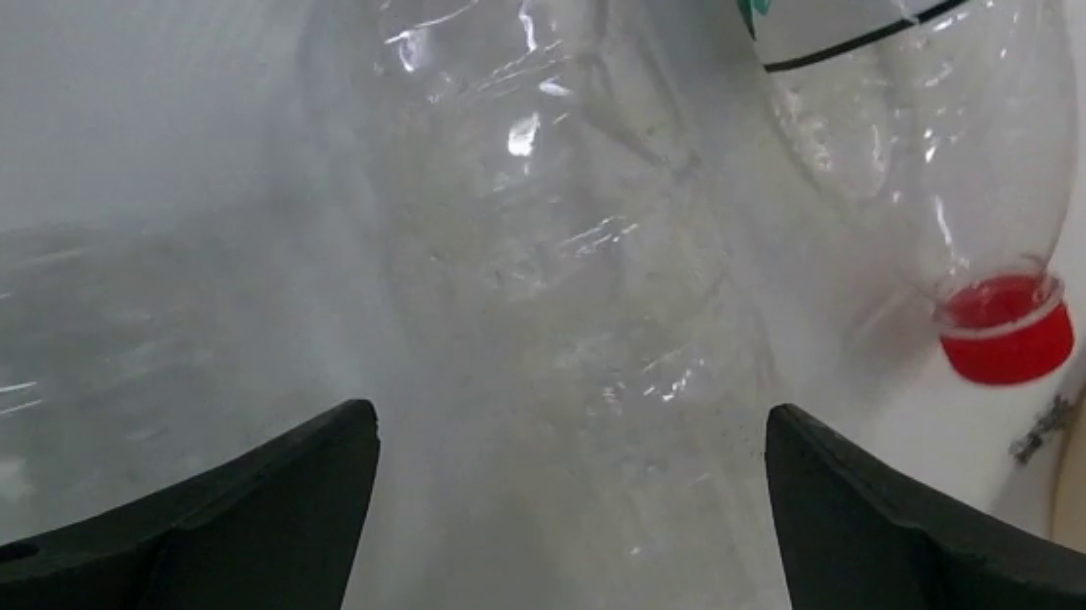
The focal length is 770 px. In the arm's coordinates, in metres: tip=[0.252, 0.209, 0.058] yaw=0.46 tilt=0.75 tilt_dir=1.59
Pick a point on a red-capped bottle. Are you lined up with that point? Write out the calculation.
Red-capped bottle: at (909, 76)
Going straight down, the gripper lands at: (507, 365)
Offset right in the picture: about 0.075 m
Offset up in the picture: about 0.068 m
Picture right, in the arm's axes = (cos(yaw), sin(yaw)) = (cos(0.46), sin(0.46)) = (0.896, 0.444)
Picture up, in the arm's axes = (-sin(yaw), cos(yaw)) = (-0.444, 0.896)
Move = offset right * picture right + offset up * picture up = 0.075 * (0.896, 0.444) + 0.068 * (-0.444, 0.896) = (0.037, 0.094) m
Target = tip + move = (0.252, 0.209) + (0.037, 0.094) = (0.289, 0.303) m
Distance to move = sqrt(0.037^2 + 0.094^2) = 0.101 m
Lined up (within 0.02 m)? 0.101 >= 0.02, so no
